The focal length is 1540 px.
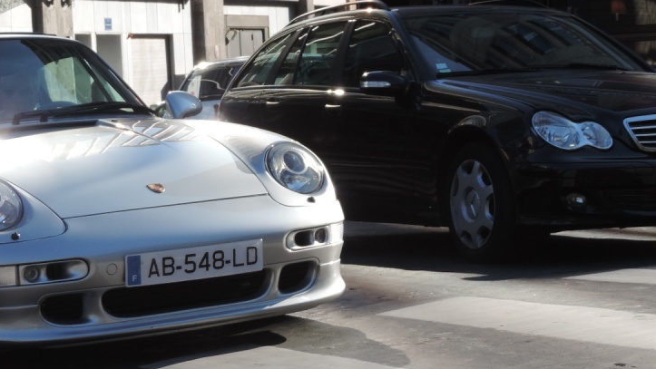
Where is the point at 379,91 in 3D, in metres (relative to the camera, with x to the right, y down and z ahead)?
(0.30, -0.54, 8.96)

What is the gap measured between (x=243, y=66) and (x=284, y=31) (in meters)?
0.43

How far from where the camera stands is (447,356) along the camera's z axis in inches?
217

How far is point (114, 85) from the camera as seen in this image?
7056 millimetres

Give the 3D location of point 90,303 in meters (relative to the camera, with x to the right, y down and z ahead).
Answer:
(-0.86, 0.43, 5.55)

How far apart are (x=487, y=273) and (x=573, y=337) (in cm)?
209

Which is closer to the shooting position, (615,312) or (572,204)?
(615,312)

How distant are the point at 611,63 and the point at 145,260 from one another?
4612 mm

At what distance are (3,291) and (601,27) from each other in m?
12.5

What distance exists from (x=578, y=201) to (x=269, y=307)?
2547 mm

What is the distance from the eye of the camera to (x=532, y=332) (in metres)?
5.93

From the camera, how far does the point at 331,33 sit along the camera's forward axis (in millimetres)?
9872

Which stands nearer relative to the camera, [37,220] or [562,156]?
[37,220]

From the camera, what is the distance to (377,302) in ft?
22.9

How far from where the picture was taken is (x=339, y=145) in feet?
30.8

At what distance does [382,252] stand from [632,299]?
2848mm

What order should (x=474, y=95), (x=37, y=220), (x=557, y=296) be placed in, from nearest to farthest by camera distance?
1. (x=37, y=220)
2. (x=557, y=296)
3. (x=474, y=95)

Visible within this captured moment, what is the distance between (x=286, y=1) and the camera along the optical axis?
42084 mm

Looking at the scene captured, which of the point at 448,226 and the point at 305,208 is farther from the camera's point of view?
the point at 448,226

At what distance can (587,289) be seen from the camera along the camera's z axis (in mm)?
7031

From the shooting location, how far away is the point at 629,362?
5.24m

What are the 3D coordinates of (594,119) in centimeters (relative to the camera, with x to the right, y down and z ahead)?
(136, -34, 794)

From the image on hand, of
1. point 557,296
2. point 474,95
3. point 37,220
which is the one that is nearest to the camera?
point 37,220
